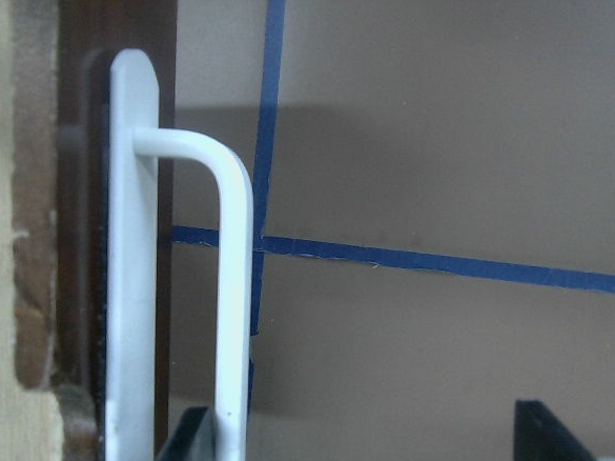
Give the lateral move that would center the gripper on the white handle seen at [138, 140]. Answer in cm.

6.3 left

